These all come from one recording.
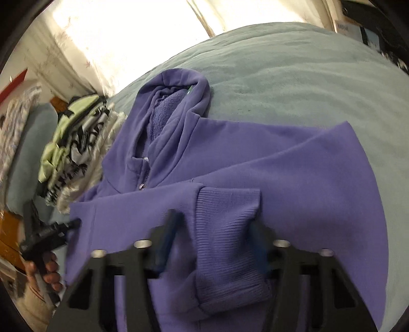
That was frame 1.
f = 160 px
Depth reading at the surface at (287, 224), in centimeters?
10.3cm
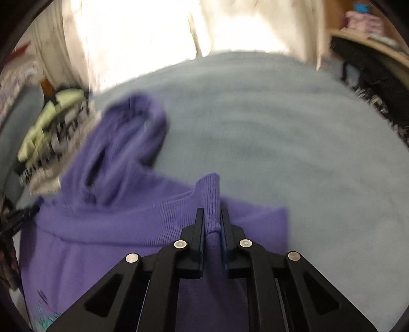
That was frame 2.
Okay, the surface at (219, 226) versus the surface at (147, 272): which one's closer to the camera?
the surface at (147, 272)
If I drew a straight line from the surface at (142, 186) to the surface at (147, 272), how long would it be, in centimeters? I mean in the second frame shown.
14.0cm
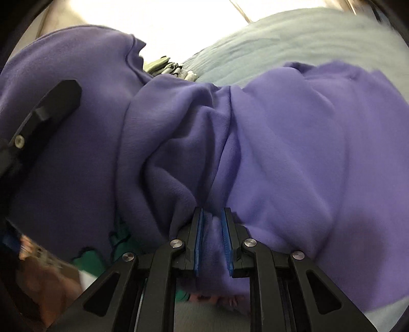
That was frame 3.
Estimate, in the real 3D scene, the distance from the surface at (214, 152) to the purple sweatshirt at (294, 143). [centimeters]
6.4cm
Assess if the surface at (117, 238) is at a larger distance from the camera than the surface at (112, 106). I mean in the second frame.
no
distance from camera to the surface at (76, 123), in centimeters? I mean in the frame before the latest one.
34.9cm
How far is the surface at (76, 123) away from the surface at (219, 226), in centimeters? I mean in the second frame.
52.5cm
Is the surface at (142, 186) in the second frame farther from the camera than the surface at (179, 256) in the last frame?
yes
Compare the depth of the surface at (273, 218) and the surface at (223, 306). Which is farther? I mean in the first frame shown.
the surface at (273, 218)
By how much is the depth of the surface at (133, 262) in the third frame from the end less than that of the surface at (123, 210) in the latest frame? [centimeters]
2.5cm
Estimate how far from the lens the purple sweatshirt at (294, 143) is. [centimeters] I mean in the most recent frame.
10.1cm
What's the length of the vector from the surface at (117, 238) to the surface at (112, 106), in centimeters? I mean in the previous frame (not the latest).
33.4cm
